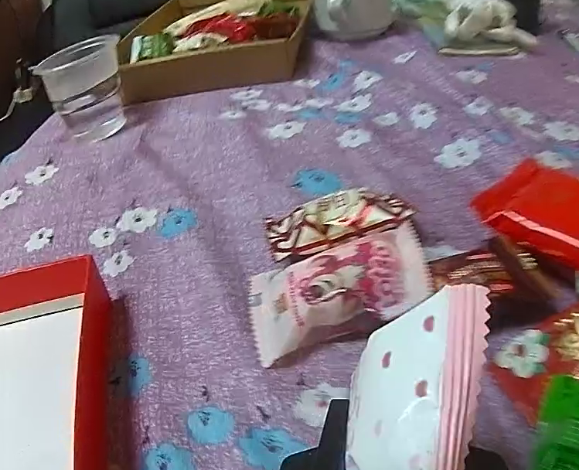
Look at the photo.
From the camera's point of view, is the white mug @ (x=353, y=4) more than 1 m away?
No.

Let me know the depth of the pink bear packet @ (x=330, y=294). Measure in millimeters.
Around 179 mm.

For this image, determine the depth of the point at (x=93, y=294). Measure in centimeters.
Around 19.6 cm.

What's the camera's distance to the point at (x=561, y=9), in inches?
Around 18.9 in.

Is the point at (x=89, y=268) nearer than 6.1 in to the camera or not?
No.

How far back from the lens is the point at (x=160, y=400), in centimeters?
Around 17.6 cm.

